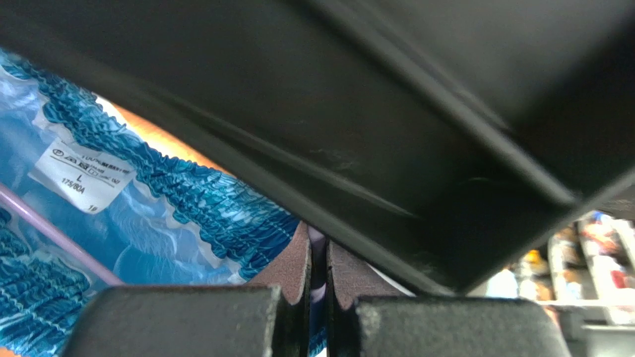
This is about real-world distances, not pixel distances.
[INFO] Distance (the point at x=541, y=339, the point at x=442, y=342): 1.0 cm
[INFO] the point at x=171, y=331 / the point at x=105, y=320 distance: 0.7 cm
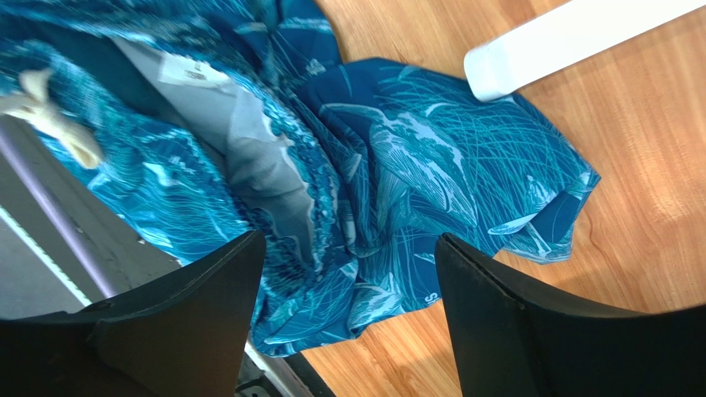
[INFO] Distance (the point at x=330, y=368, the point at x=123, y=348): 29.1 cm
[INFO] the point at x=213, y=303 / the point at x=321, y=166 distance: 10.1 cm
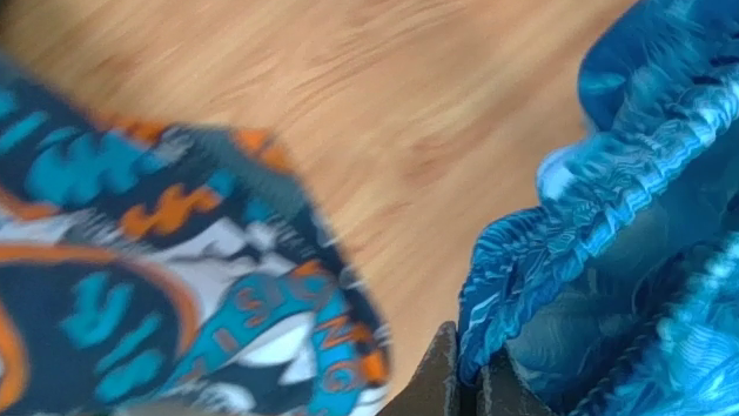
[INFO] Distance (the point at x=177, y=67, the point at x=468, y=160): 21.2 cm
[INFO] the point at x=26, y=156 / the point at x=467, y=129 distance: 25.0 cm
